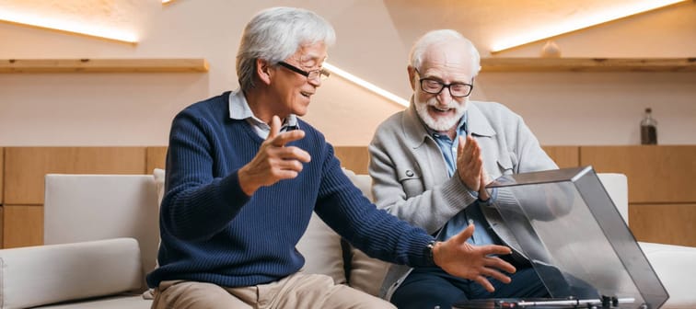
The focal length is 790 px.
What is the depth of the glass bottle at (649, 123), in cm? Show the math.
Opposite edges: (648, 107), (649, 145)
True size ≈ 23.1 cm
Size in pixels = √((649 - 648)² + (145 - 107)²) = 38 px
Distance = focal length · true size / size in pixels = 790 · 23.1 / 38 = 480.2 cm
